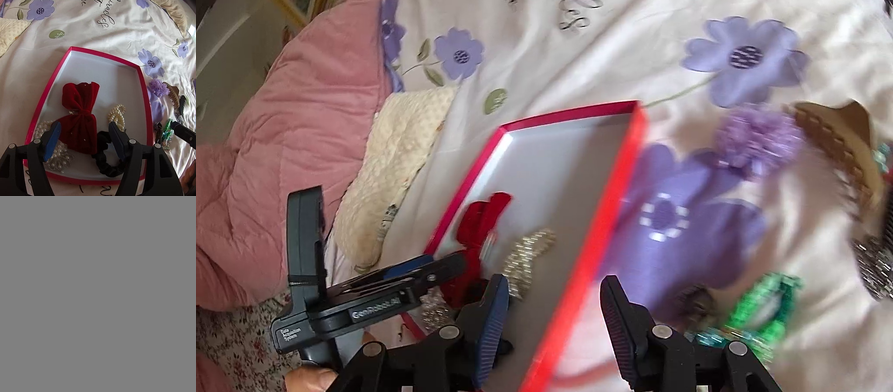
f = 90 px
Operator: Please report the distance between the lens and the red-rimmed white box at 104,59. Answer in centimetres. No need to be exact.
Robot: 25 centimeters
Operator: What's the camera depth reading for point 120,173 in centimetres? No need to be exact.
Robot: 11 centimeters
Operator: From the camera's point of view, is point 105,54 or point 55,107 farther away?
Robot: Point 105,54
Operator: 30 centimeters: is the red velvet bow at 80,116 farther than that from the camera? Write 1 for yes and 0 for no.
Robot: 0
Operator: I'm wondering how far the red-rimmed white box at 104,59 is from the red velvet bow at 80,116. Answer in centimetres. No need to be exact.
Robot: 18 centimeters
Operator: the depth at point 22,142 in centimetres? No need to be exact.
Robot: 10 centimeters
